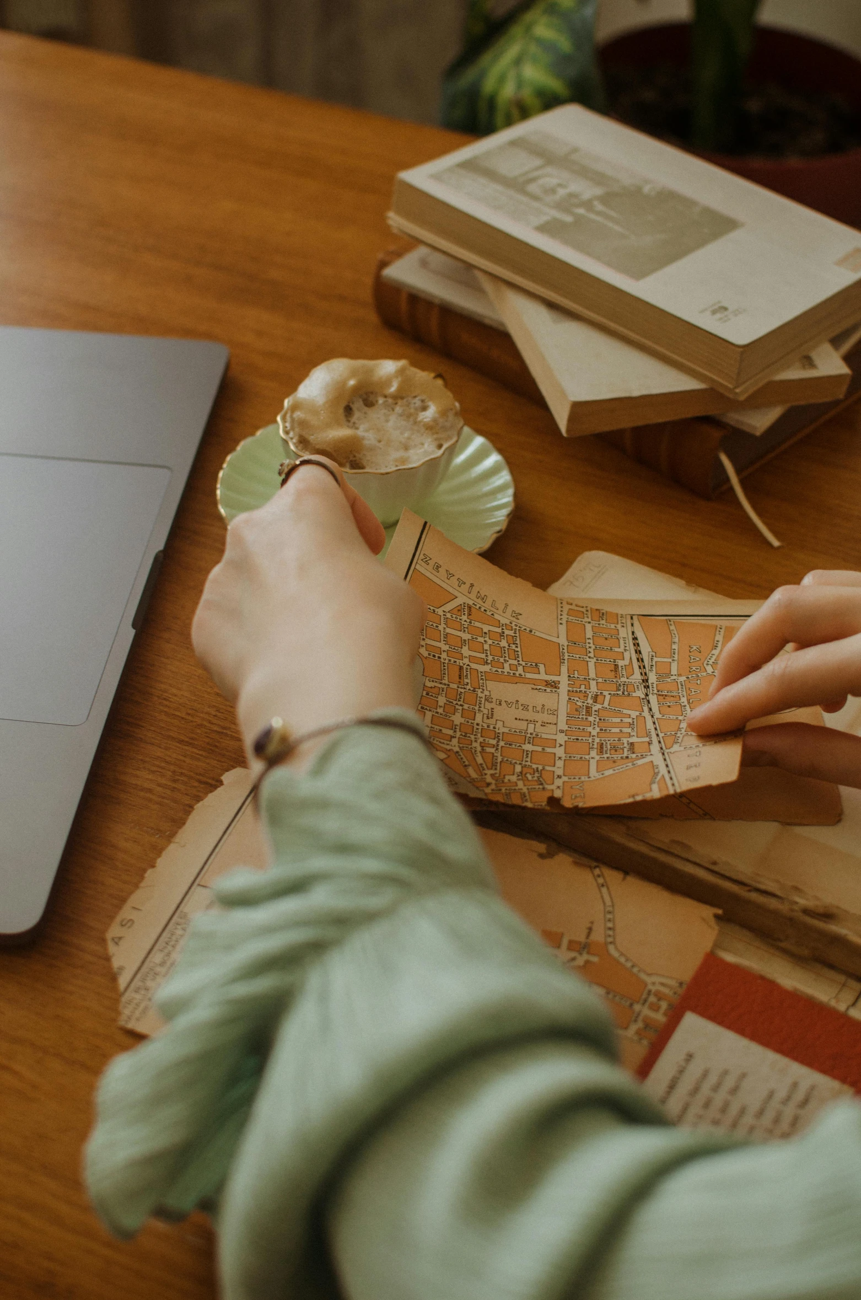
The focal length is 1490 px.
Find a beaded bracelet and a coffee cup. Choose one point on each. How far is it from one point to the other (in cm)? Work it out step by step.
Beaded bracelet: at (289, 742), depth ≈ 48.7 cm
Coffee cup: at (376, 429), depth ≈ 64.5 cm
Offset across the image ≈ 12.8 cm
Depth offset = 64.5 - 48.7 = 15.8 cm
Total distance = √(offset across the image² + depth offset²) = √(12.8² + 15.8²) = 20.3 cm
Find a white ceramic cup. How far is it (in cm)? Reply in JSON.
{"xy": [391, 480], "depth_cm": 62.4}
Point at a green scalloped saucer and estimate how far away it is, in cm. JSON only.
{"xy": [445, 507], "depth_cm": 67.4}
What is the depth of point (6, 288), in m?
0.795
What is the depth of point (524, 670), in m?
0.574
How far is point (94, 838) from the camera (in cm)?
55.3
